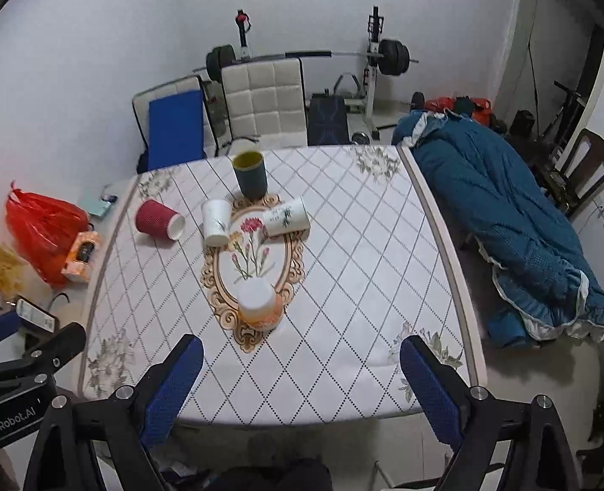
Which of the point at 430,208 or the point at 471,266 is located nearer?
the point at 430,208

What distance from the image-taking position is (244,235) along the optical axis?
0.574 m

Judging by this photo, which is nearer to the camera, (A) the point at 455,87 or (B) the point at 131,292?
(B) the point at 131,292

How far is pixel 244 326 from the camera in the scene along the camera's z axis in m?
0.458

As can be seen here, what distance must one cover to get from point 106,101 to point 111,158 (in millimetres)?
293

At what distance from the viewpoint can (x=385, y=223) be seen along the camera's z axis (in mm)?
577

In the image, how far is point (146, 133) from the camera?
1.186 meters

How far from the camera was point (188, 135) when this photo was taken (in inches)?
43.41

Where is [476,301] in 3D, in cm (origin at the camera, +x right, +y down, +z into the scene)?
(95.4, 29.0, 118.3)

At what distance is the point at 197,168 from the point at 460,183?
125.3 centimetres

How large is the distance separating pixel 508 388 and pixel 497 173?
1.193 m

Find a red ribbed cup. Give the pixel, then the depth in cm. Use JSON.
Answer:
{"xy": [159, 219], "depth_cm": 53.4}

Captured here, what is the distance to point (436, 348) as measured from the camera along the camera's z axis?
1.358 feet

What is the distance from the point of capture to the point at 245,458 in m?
0.818

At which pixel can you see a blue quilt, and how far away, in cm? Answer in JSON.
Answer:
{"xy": [511, 227], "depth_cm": 92.2}

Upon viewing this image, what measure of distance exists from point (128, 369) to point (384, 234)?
2.039ft

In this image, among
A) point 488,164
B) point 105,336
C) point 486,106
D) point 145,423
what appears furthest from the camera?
point 486,106

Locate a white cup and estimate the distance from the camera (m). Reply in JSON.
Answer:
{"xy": [216, 221], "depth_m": 0.527}

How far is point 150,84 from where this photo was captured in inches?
46.15

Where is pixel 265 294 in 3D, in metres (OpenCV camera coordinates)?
(-0.056, 0.075, 0.401)
